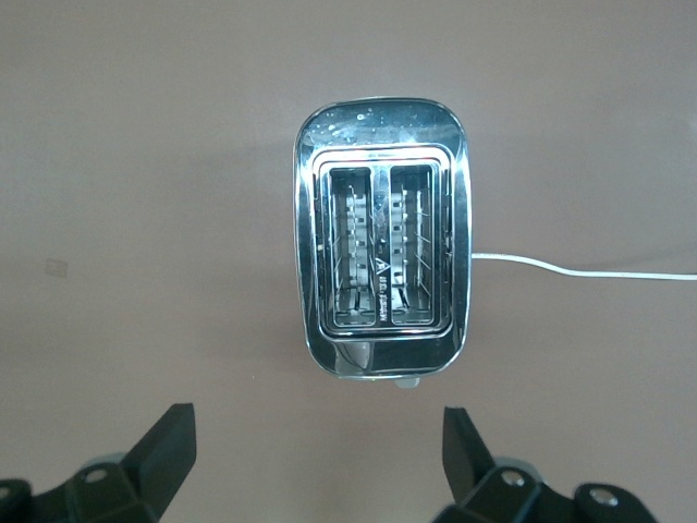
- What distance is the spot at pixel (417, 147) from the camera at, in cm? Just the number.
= 35.6
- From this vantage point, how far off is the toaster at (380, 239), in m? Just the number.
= 0.369
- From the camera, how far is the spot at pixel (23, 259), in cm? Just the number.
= 56.3
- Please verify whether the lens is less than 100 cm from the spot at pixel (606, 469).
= yes
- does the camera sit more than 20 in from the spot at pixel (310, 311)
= no
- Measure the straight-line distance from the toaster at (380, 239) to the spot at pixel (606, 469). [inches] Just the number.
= 20.3
